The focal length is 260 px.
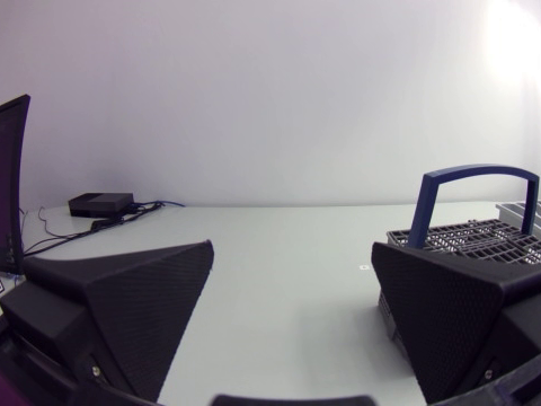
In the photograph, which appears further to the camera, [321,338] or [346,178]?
[346,178]

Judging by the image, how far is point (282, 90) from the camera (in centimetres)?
71.5

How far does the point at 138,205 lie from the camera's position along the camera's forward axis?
784mm

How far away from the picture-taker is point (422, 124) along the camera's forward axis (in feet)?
2.337

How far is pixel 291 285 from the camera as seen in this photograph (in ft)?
1.332

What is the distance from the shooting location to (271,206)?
82.9 centimetres

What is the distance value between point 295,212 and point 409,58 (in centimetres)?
63.5

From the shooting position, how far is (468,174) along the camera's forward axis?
0.644 feet

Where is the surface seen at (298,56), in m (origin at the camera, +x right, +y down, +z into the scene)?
(0.077, -0.440, 0.679)

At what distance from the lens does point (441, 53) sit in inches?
24.68

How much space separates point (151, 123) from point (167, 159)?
136 mm

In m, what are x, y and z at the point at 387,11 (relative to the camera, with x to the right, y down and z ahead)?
(0.374, -0.628, 0.602)

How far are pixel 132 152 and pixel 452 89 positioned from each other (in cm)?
115.4

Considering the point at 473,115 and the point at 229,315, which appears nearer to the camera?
the point at 229,315

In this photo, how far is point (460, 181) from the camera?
0.760 metres

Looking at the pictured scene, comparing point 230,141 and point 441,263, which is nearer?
point 441,263

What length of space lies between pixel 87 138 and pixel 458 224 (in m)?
1.138

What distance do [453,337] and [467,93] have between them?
997 mm

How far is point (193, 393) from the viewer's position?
0.673 feet

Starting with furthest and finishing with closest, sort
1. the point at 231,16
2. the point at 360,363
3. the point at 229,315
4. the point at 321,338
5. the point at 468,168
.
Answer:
the point at 231,16 > the point at 229,315 > the point at 321,338 > the point at 360,363 > the point at 468,168

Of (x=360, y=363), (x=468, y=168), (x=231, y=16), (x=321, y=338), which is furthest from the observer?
(x=231, y=16)

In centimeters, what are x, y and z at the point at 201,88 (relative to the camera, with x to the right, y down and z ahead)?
(-22.4, -35.3, 72.4)

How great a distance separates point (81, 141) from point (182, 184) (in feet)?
1.609
